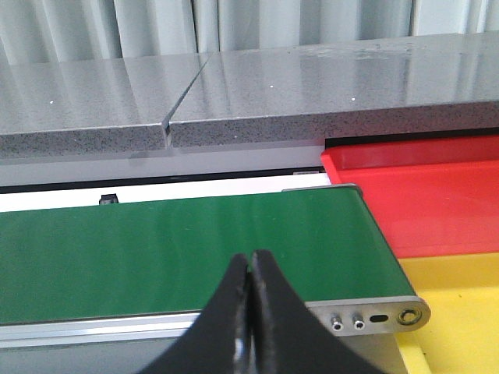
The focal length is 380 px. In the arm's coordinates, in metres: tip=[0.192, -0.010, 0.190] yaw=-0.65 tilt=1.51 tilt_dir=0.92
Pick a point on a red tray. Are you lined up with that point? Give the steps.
Red tray: at (430, 190)
Spot straight below the gripper: below the picture
Error right in the picture: about 0.221 m
Error up in the picture: about 0.351 m
Picture right, in the arm's axes = (cos(yaw), sin(yaw)) = (cos(-0.65), sin(-0.65)) = (0.796, -0.605)
Picture up, in the arm's axes = (-sin(yaw), cos(yaw)) = (0.605, 0.796)
Move = error right * picture right + error up * picture up = 0.221 * (0.796, -0.605) + 0.351 * (0.605, 0.796) = (0.388, 0.146) m
Goal = tip + move = (0.192, -0.010) + (0.388, 0.146) = (0.580, 0.136) m
Length of the move = sqrt(0.388^2 + 0.146^2) = 0.415 m
Lined up (within 0.02 m)? 0.415 >= 0.02, so no
